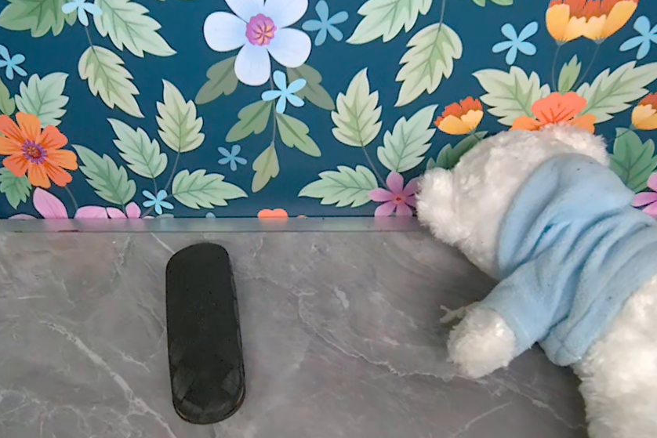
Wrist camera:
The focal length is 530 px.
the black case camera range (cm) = 42.5
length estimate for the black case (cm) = 15.5
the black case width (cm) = 6.0
